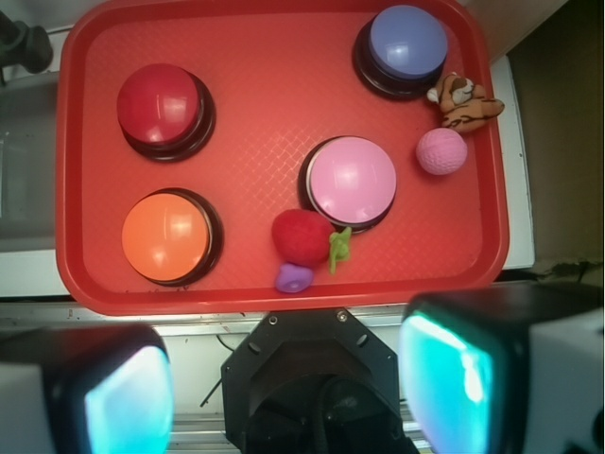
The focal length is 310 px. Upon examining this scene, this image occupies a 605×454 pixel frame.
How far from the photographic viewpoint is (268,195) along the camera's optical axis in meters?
0.288

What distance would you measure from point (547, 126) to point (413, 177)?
5.40 inches

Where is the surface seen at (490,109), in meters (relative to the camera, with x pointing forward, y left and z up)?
(0.265, -0.181, 0.109)

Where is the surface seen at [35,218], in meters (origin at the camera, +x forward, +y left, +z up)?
(0.298, 0.254, 0.013)

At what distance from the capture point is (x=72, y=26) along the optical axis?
0.306 meters

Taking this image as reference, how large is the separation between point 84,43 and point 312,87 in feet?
0.770

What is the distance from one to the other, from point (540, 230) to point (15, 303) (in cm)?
53.1

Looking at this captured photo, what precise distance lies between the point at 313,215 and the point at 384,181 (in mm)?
66

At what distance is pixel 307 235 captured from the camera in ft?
0.788

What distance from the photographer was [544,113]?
10.85 inches

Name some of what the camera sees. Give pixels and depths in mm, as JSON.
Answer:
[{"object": "pink button", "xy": [352, 181], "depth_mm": 252}, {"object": "ball", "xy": [441, 152], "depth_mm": 263}]

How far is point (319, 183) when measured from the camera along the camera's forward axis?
0.254 meters

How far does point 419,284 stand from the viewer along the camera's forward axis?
0.279 meters

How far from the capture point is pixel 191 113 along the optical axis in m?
0.264

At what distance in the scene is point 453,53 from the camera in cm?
30.3
